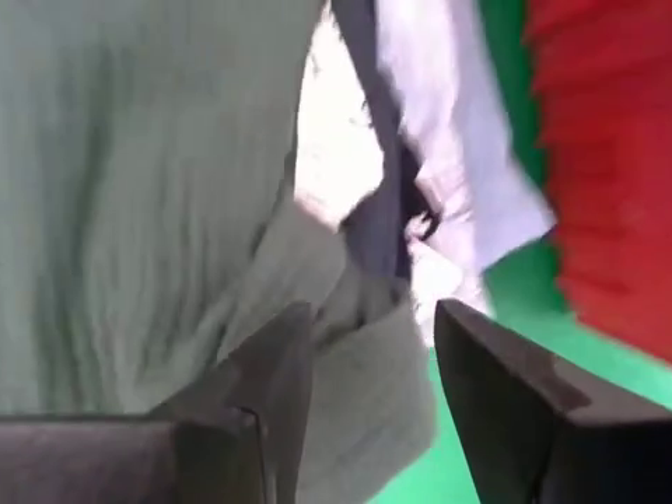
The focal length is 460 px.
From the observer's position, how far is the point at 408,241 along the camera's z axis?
0.707ft

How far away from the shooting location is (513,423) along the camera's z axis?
2.78 inches

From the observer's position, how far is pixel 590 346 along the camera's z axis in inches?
13.27

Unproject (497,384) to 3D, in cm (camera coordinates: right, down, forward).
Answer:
(2.7, 2.2, 7.5)

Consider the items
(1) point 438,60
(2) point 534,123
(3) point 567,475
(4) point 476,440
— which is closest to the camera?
(3) point 567,475

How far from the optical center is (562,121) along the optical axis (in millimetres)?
269

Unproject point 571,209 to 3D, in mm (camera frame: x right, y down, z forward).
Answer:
(145, -26, 281)

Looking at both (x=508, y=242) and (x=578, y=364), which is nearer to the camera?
(x=508, y=242)

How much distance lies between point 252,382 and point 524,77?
285 mm

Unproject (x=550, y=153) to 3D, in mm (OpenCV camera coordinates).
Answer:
(135, -62, 287)

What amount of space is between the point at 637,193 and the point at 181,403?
0.247 meters

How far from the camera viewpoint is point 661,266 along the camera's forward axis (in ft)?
0.740

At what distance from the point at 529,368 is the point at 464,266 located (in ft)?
0.548

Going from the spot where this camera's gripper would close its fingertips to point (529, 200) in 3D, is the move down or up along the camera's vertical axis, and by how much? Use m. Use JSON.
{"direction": "up", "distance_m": 0.047}

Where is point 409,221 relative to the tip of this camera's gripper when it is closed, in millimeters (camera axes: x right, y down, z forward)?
(26, -33, 106)

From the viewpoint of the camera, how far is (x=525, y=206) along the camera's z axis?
249mm

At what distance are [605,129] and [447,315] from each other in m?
0.199

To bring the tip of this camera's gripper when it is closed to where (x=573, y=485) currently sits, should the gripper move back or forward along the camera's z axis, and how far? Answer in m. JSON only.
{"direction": "back", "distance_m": 0.052}

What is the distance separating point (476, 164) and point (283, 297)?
122 millimetres

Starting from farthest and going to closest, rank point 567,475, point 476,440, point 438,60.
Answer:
point 438,60 → point 476,440 → point 567,475

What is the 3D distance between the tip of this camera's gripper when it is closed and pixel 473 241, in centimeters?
14.5

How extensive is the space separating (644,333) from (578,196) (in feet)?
0.277

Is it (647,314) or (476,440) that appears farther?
(647,314)

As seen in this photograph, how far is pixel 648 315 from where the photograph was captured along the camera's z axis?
0.243 meters

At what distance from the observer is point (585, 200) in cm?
26.6

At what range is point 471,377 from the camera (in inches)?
3.36
